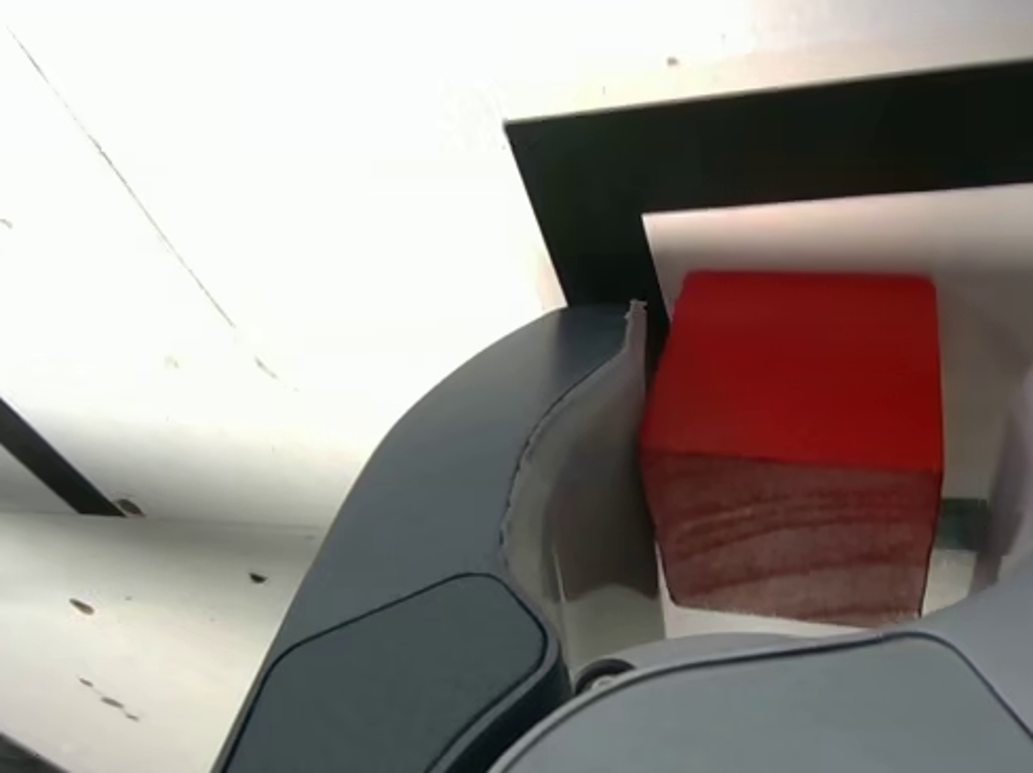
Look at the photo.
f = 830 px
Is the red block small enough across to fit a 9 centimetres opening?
Yes.
